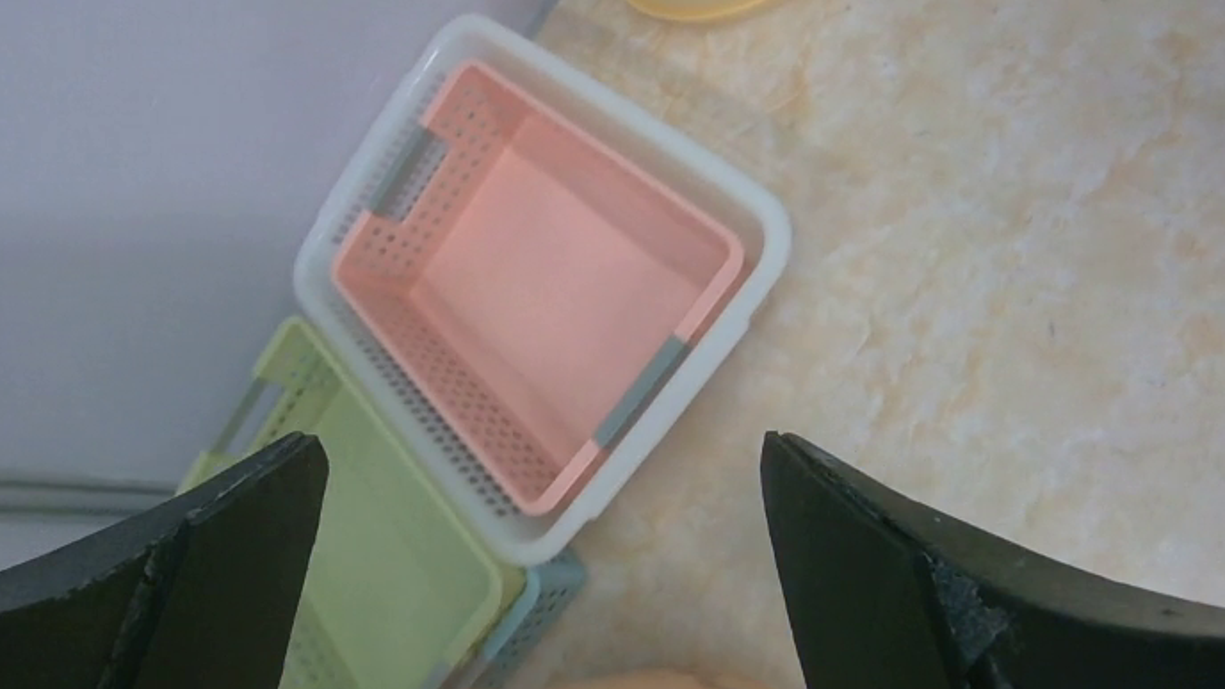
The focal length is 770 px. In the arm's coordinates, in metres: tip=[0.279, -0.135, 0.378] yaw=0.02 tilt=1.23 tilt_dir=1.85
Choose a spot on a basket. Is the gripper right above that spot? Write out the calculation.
Basket: pixel (529, 538)
Going straight down, the gripper lands at: (912, 530)
Error right in the image ≈ -0.192 m
Error up in the image ≈ -0.002 m
Image right, in the arm's axes = (cos(yaw), sin(yaw)) = (cos(0.02), sin(0.02)) = (1.000, 0.020)
Image up, in the arm's axes = (-sin(yaw), cos(yaw)) = (-0.020, 1.000)
Move = error right × image right + error up × image up = -0.192 × (1.000, 0.020) + (-0.002) × (-0.020, 1.000) = (-0.192, -0.006) m
Target = tip + move = (0.279, -0.135) + (-0.192, -0.006) = (0.087, -0.141) m
Distance to move = √((-0.192)² + (-0.006)²) = 0.192 m
Lined up (within 0.02 m)? 0.192 ≥ 0.02, so no
